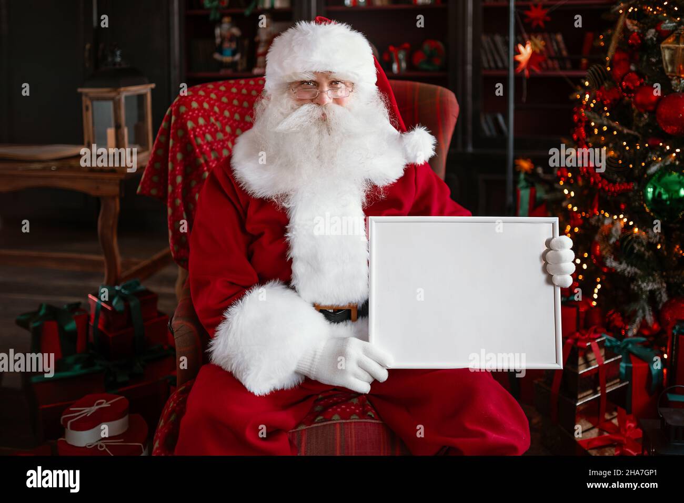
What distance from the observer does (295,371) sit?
1.64 meters

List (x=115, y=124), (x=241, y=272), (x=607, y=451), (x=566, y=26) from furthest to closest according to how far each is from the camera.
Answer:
1. (x=566, y=26)
2. (x=115, y=124)
3. (x=607, y=451)
4. (x=241, y=272)

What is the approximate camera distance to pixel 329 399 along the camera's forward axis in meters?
1.72

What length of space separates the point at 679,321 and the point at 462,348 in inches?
35.8

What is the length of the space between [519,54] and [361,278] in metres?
2.97

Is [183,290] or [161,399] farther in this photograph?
[161,399]

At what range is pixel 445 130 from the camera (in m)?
2.30

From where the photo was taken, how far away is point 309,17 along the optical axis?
4445mm

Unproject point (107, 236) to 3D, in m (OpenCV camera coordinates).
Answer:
(-1.22, -0.08, 3.52)

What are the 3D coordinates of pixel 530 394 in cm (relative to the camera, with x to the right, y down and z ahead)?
(72, 54, 258)

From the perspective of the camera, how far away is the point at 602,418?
218cm

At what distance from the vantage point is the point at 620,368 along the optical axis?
223 centimetres

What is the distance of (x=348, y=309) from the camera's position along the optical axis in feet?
5.85

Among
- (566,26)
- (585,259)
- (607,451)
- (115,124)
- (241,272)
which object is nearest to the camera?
(241,272)

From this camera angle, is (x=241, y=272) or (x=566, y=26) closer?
(x=241, y=272)

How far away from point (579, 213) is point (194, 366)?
1.77 metres

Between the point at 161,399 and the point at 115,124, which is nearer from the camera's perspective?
the point at 161,399

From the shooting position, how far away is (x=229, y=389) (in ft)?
5.25

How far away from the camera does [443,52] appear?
443 centimetres

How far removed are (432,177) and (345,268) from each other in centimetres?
42

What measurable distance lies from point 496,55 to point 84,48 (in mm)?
2897

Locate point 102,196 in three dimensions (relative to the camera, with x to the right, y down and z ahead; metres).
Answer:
(-1.21, -0.28, 3.43)
